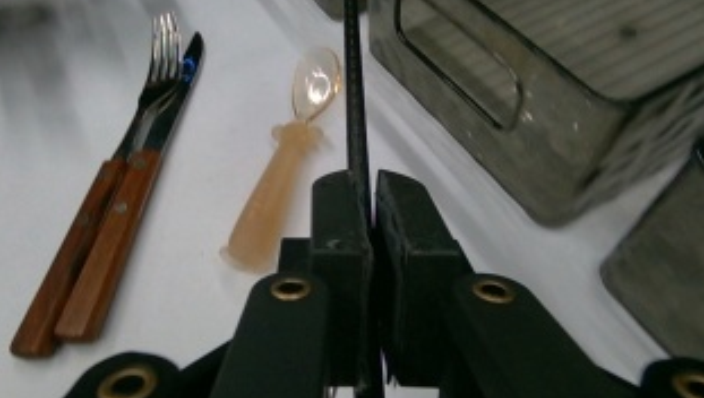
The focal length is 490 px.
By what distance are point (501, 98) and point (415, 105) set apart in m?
0.044

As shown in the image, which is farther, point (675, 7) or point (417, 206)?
point (675, 7)

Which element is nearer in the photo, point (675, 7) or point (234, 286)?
point (234, 286)

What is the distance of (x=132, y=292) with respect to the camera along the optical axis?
0.680 feet

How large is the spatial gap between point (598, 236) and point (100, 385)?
0.673ft

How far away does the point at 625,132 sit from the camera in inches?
6.61

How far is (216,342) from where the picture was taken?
0.636 feet

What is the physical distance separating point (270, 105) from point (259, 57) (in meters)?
0.043

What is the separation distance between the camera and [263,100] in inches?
10.67

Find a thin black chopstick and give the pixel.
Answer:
(352, 50)

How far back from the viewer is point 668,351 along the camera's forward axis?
184mm

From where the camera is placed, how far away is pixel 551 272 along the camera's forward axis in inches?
8.05

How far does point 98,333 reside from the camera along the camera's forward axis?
19.4 cm

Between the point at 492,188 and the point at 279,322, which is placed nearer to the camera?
the point at 279,322

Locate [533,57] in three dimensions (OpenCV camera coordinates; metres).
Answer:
(0.062, -0.049, 0.172)

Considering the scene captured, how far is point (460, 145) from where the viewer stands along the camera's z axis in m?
0.244

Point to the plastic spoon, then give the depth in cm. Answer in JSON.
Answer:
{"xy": [288, 175], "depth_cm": 22.7}

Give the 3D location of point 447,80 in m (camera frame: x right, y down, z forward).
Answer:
(0.043, -0.055, 0.227)
